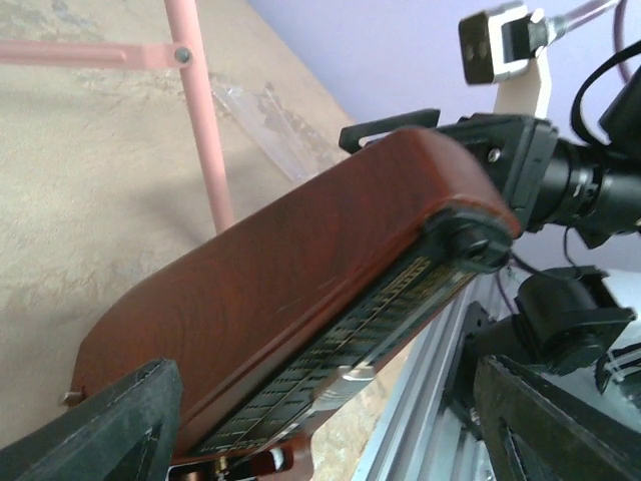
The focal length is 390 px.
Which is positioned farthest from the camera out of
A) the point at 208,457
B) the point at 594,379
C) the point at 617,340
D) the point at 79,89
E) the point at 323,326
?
the point at 594,379

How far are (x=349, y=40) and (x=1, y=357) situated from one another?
675mm

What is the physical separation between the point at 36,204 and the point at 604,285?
0.449 meters

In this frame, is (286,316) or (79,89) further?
(79,89)

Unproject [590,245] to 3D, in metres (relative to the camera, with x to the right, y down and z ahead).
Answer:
(0.197, 0.002, 0.284)

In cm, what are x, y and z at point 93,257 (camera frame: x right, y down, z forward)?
(-13.8, 0.9, 23.4)

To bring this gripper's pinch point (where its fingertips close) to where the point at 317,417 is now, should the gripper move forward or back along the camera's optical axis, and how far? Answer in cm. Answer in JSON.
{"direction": "forward", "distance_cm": 4.6}

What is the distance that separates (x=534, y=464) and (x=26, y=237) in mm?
254

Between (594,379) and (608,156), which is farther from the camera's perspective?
(594,379)

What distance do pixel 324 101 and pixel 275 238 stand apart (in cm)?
56.0

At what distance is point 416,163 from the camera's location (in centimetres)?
9.0

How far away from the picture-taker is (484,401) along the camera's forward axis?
0.090 m

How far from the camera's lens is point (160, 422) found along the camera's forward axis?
85mm

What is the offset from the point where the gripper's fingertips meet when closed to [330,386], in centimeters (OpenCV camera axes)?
(0.1, 0.8, 1.8)

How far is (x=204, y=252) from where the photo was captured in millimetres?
131

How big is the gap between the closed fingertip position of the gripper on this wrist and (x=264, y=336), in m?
0.020

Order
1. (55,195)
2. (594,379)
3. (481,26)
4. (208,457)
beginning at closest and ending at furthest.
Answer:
(208,457) → (481,26) → (55,195) → (594,379)

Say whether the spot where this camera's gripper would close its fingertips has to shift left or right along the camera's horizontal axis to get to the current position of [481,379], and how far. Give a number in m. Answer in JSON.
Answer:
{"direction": "right", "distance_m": 0.036}

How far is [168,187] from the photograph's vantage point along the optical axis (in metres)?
0.306

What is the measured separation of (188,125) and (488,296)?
466mm

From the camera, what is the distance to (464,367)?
0.409 meters

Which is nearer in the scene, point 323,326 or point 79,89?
point 323,326

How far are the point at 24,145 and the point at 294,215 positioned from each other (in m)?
0.236

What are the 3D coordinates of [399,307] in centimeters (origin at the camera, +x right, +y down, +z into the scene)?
(2.0, 1.7, 10.2)

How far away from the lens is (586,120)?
0.554 meters

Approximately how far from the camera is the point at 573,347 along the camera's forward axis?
34.2 centimetres

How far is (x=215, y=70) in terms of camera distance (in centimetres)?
46.4
